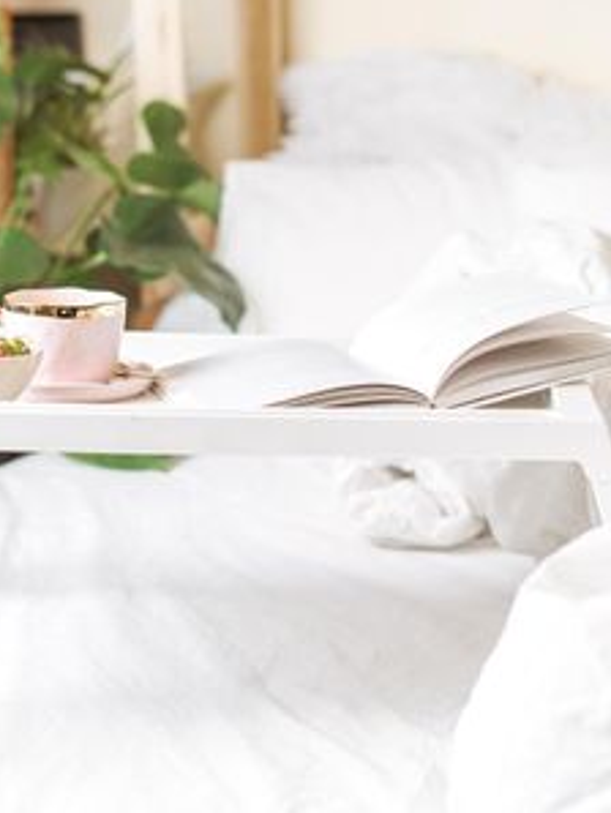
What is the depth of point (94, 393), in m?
1.230
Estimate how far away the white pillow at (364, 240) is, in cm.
204.7
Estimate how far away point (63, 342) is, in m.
1.258
